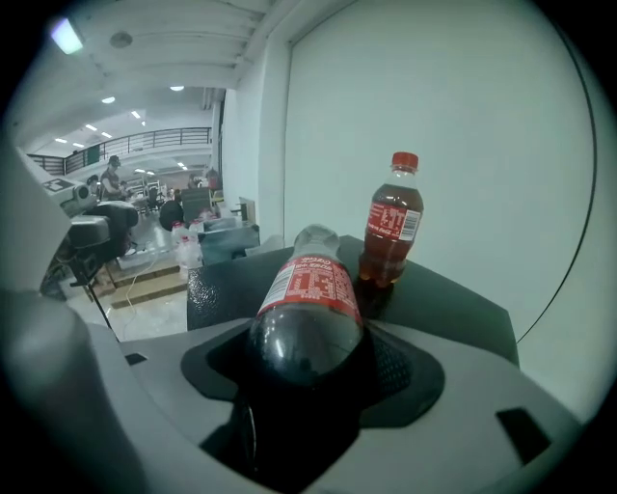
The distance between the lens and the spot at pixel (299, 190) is 1.064 metres.
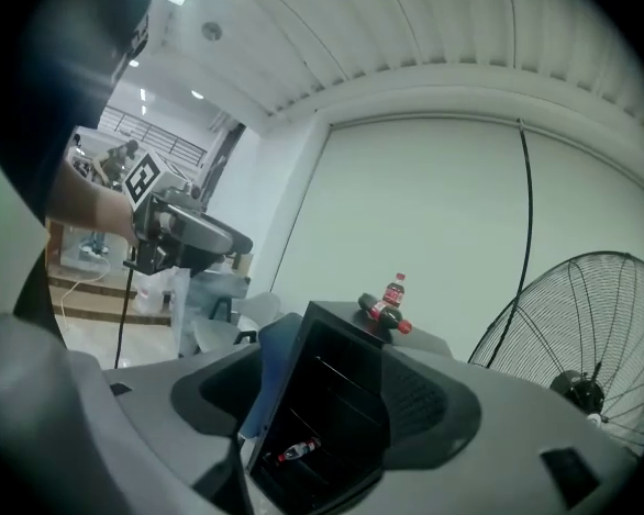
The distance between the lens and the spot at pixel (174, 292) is 1.274 metres.
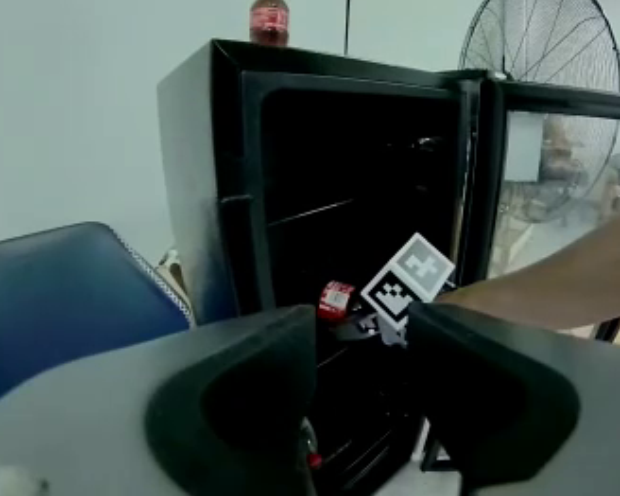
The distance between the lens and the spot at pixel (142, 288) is 0.492 metres.
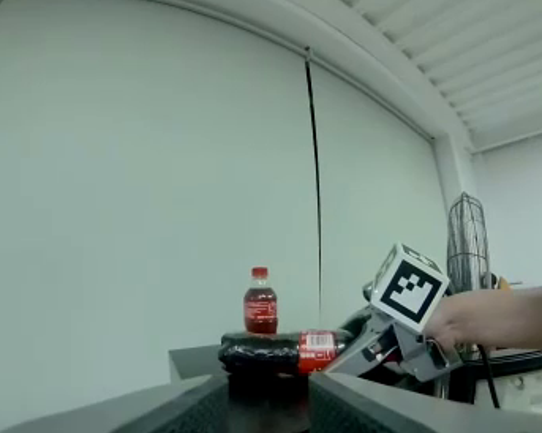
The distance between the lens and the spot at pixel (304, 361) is 0.260 metres.
